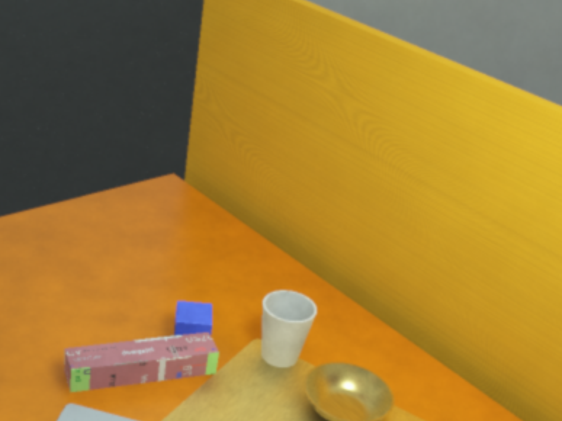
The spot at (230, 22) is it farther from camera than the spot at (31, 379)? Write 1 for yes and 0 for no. 1
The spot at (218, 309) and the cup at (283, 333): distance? 15.9 cm
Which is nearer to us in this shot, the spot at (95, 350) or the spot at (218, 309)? The spot at (95, 350)
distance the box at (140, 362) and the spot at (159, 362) 2.5 cm
